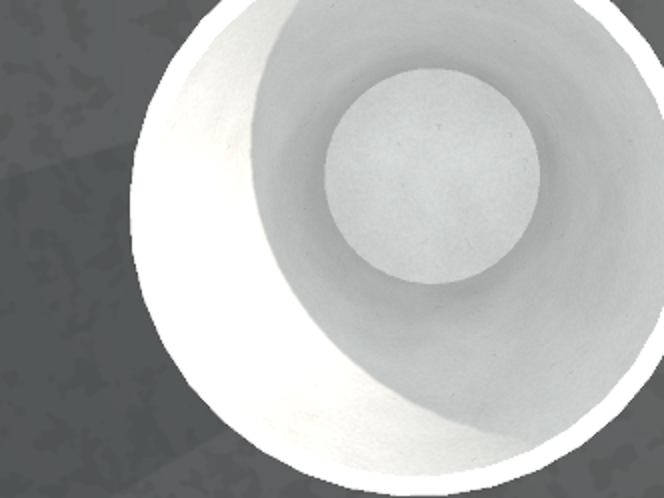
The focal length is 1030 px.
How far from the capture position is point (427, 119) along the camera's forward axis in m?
0.245

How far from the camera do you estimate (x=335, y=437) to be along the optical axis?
0.531ft

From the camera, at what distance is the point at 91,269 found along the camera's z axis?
26.4 centimetres

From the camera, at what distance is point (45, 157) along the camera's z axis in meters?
0.262

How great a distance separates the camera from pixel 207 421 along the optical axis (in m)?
0.265

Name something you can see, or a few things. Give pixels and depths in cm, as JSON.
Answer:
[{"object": "cup", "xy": [417, 211], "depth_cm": 24.8}]

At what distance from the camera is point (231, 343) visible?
16.7 centimetres

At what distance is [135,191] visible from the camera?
0.152 m

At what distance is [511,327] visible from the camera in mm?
202
